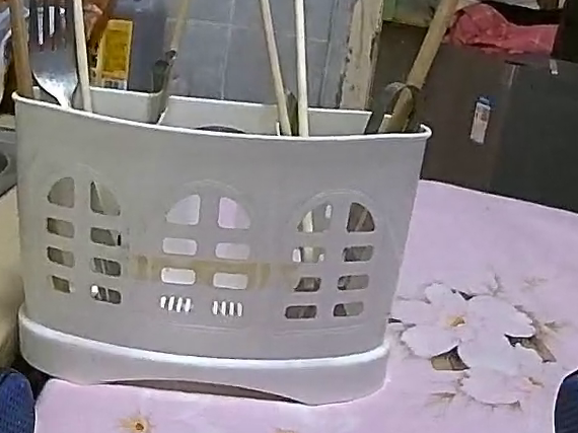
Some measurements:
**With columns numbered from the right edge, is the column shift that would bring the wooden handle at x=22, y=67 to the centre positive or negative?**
Negative

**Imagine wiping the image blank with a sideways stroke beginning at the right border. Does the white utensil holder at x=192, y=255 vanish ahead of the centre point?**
No

